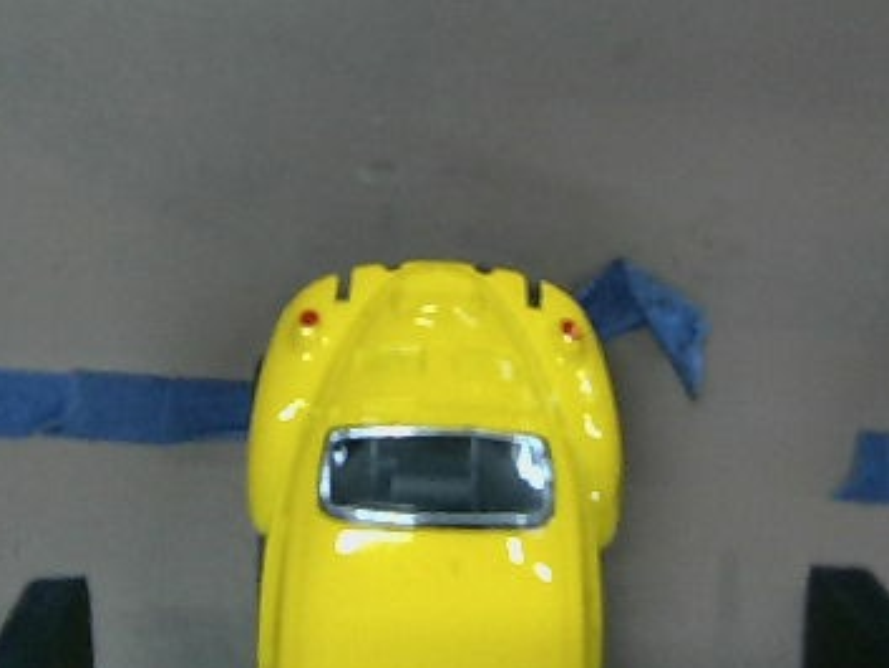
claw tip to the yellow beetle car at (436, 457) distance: 39 mm
